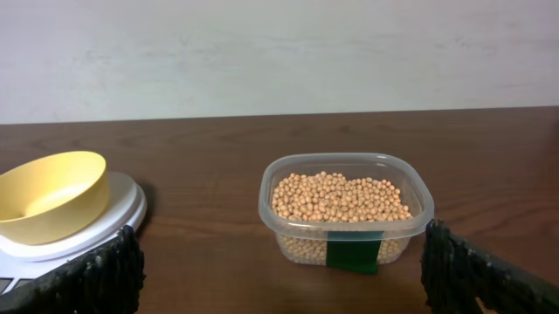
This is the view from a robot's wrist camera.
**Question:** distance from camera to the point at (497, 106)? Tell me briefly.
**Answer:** Maybe 575 millimeters.

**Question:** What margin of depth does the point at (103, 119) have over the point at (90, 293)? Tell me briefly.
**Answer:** It's 570 millimeters deeper.

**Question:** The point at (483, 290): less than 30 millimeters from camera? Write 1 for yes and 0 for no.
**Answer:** 0

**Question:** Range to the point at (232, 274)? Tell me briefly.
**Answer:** Estimated at 282 millimeters.

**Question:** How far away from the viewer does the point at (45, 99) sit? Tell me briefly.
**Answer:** 623 millimeters from the camera.

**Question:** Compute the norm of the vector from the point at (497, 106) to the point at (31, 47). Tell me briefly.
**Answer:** 955 millimeters

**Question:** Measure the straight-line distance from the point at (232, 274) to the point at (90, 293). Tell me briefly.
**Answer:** Best guess: 227 millimeters.

